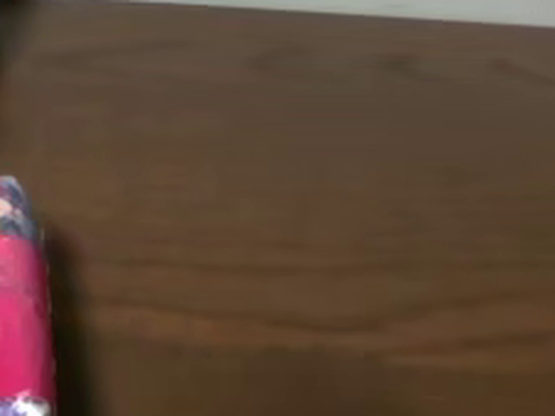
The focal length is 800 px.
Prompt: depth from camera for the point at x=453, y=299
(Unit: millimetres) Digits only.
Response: 360

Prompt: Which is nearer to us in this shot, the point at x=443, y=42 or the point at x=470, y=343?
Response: point at x=470, y=343

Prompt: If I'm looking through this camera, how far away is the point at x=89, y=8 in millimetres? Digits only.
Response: 580

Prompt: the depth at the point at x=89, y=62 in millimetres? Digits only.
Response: 511

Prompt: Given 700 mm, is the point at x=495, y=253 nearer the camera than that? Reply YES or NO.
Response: YES

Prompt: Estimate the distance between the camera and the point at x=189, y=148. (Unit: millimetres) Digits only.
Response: 440

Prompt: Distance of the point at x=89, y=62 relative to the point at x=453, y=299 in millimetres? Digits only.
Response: 285

